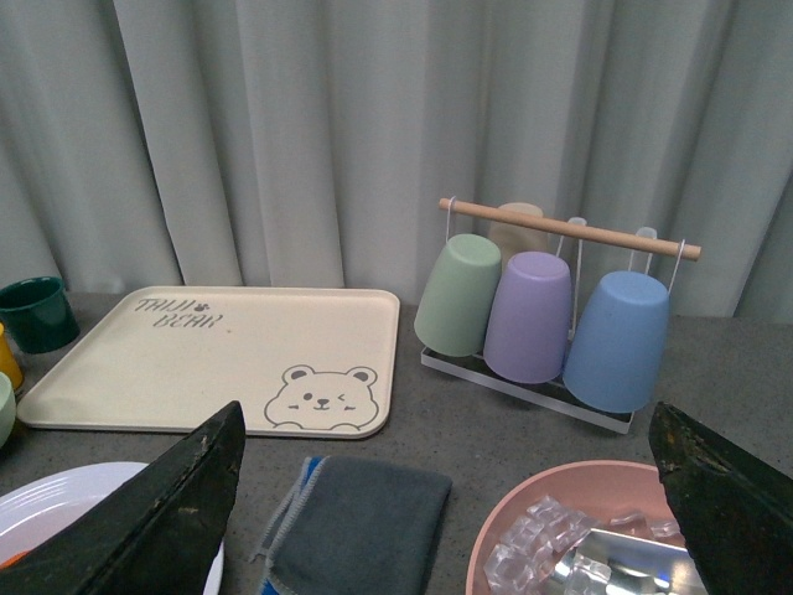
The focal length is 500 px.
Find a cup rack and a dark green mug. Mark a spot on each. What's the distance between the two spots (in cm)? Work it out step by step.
Cup rack: pixel (549, 396), depth: about 50.0 cm
Dark green mug: pixel (37, 315), depth: about 58.2 cm
Offset across the image: about 58.8 cm
Depth offset = 58.2 - 50.0 = 8.2 cm
Straight-line distance = sqrt(offset across the image^2 + depth offset^2) = sqrt(58.8^2 + 8.2^2) = 59.4 cm
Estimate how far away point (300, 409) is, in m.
0.51
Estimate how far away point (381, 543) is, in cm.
36.1
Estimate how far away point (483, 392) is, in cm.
53.0
